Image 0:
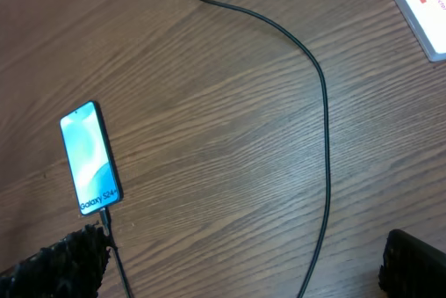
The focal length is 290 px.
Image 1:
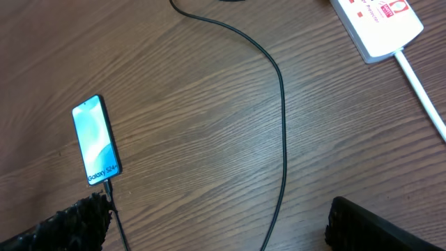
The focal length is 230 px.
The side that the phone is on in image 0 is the left.
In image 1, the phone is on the left.
